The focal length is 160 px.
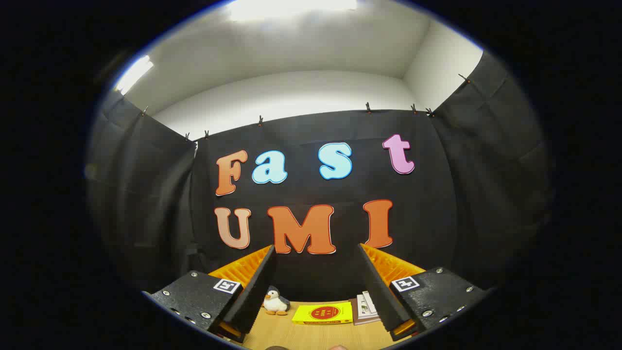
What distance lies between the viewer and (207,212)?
931 millimetres

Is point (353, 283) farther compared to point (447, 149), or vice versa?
point (447, 149)

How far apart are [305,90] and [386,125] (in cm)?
108.2

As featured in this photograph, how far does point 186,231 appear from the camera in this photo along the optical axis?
32.26 inches

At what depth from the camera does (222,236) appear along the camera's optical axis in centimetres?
86.6

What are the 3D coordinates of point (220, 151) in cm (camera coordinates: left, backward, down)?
(74.0, -106.6, -26.8)

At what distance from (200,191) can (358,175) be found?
1.124m

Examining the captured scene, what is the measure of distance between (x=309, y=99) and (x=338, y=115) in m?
0.666

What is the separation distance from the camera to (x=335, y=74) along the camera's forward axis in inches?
64.45

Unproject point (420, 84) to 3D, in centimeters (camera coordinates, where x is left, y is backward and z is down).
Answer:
(-154.9, -152.5, -164.9)

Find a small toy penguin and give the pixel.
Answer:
(275, 302)

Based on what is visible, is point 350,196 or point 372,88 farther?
point 372,88

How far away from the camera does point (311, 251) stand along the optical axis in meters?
0.763

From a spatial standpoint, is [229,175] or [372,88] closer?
[229,175]

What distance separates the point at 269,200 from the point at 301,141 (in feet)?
1.492

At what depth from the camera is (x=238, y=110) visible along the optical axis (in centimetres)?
140.2

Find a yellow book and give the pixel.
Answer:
(323, 313)

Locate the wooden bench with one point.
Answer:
[311,336]

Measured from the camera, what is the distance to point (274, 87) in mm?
1523

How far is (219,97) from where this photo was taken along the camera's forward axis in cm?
150.8
